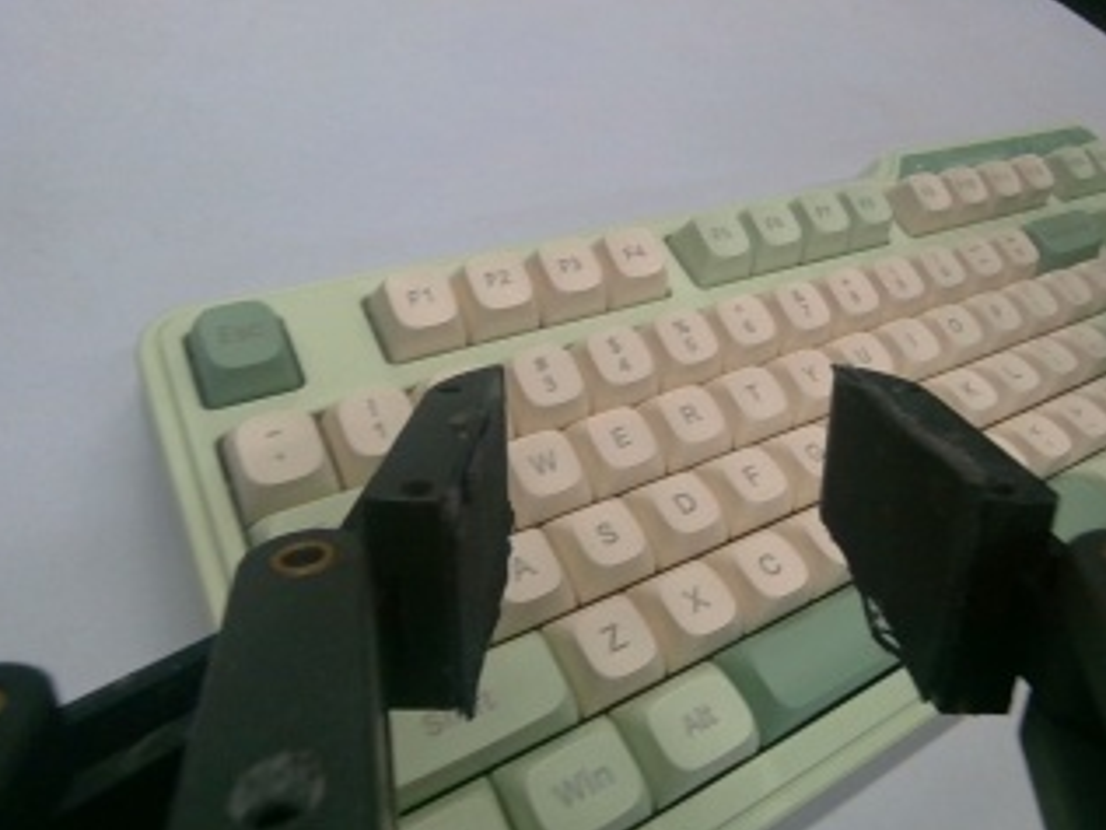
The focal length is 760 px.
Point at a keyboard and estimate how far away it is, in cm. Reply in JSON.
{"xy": [1016, 274], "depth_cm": 23.8}
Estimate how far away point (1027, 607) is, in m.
0.08
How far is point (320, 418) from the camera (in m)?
0.15
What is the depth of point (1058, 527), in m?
0.18
